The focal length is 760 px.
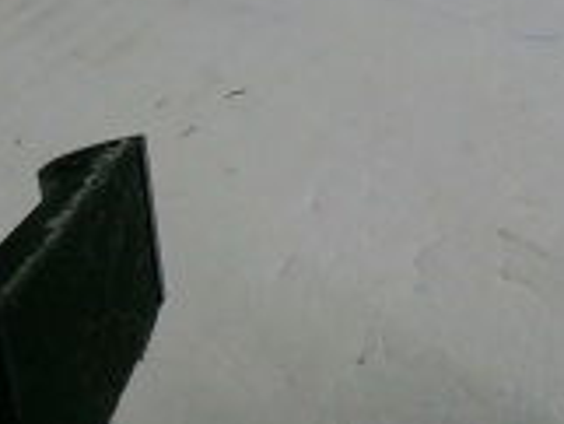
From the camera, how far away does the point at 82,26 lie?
23.6 centimetres

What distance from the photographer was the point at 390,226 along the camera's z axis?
166mm

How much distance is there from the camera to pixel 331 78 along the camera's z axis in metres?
0.20

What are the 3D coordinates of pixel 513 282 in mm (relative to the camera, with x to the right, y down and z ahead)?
(47, 14, 151)

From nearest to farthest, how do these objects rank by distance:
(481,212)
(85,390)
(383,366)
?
(85,390)
(383,366)
(481,212)

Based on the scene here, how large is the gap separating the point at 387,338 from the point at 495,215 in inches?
1.53

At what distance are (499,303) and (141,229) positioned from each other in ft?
0.25

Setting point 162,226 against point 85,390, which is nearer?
point 85,390

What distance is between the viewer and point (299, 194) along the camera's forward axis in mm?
176

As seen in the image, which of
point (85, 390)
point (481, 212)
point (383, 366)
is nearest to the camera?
point (85, 390)

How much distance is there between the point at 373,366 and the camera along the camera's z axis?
5.64 inches

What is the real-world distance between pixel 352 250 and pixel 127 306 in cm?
7.1

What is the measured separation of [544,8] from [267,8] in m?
0.08

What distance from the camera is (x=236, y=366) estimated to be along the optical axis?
0.15m

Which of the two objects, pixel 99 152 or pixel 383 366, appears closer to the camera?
pixel 99 152

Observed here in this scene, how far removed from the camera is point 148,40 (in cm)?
22.6

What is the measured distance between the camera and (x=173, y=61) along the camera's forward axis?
0.22m

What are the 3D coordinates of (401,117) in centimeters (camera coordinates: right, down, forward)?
(3.0, -2.4, 18.9)

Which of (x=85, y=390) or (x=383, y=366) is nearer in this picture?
(x=85, y=390)

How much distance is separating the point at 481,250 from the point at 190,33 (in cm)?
11.3

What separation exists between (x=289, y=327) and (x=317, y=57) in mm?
88

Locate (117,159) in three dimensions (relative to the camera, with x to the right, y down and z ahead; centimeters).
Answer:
(-2.1, -0.7, 10.0)

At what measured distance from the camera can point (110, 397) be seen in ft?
0.31
